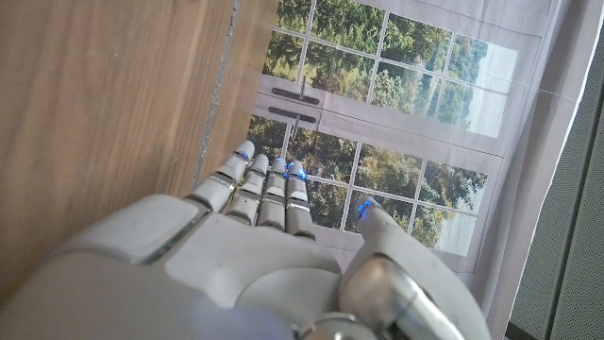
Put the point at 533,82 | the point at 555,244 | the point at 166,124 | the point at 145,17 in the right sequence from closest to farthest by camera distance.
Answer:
the point at 145,17, the point at 166,124, the point at 533,82, the point at 555,244

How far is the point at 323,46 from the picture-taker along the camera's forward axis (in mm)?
560

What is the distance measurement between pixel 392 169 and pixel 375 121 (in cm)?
13.3

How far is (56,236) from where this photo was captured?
0.382 feet

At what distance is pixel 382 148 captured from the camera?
0.588m

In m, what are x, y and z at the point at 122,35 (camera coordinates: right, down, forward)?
(-0.110, -0.079, 0.127)

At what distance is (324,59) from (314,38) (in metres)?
0.057

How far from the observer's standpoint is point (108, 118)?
0.429 feet

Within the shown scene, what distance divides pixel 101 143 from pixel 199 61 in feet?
0.436

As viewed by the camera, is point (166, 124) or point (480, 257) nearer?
point (166, 124)

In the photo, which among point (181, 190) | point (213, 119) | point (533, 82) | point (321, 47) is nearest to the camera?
point (181, 190)

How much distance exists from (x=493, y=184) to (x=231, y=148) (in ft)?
2.406

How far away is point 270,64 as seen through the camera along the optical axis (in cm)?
54.8

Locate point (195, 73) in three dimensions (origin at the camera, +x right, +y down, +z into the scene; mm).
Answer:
(-114, -100, 220)

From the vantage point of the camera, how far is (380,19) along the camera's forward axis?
57.0 cm

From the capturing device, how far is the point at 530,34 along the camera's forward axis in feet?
1.969

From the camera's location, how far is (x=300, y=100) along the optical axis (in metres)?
0.558

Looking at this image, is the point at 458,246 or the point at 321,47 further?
the point at 458,246

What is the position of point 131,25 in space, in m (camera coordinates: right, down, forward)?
(-0.108, -0.087, 0.131)

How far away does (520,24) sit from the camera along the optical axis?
597mm

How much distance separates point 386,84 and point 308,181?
0.327m

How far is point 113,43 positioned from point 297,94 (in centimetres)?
46.2

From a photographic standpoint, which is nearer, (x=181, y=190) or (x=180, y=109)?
(x=180, y=109)
